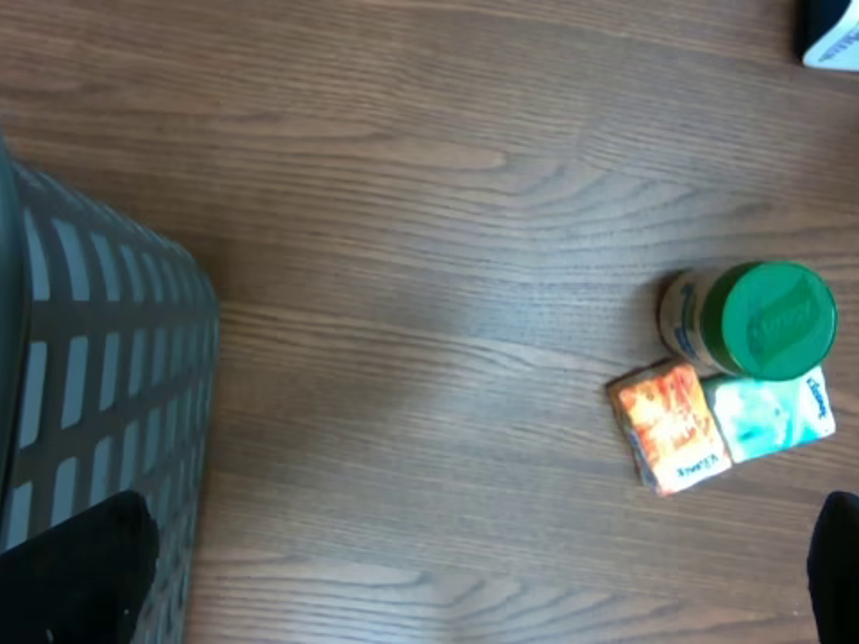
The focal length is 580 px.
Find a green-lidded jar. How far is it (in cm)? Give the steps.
Location: (748, 313)
Edge pixels: (659, 321), (836, 321)
Span in pixels = 836 - 659 = 177 px
Actual span: about 9.8 cm
Distance = focal length * actual span / span in pixels = 580 * 9.8 / 177 = 32.1 cm
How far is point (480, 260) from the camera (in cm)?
38.4
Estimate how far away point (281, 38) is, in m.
0.369
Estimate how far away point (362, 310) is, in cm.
38.1
